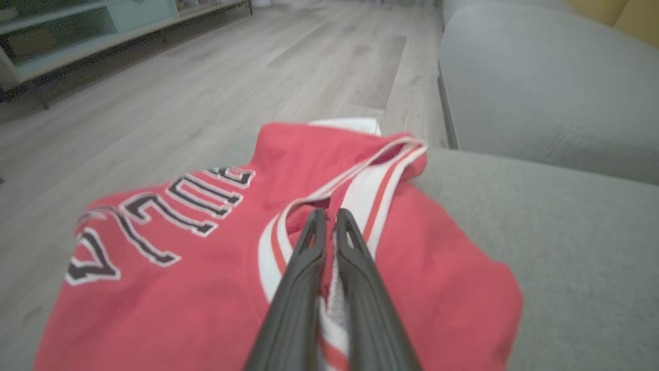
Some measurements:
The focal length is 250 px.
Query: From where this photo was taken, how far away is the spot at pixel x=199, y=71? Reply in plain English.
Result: Around 1382mm.
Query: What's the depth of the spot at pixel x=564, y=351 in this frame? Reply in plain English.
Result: The depth is 127mm.
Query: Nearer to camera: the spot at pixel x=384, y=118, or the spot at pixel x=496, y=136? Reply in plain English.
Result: The spot at pixel x=496, y=136 is closer to the camera.
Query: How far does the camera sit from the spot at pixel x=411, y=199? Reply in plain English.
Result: 154mm.
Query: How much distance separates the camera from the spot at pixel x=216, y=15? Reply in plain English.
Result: Looks like 2325mm.
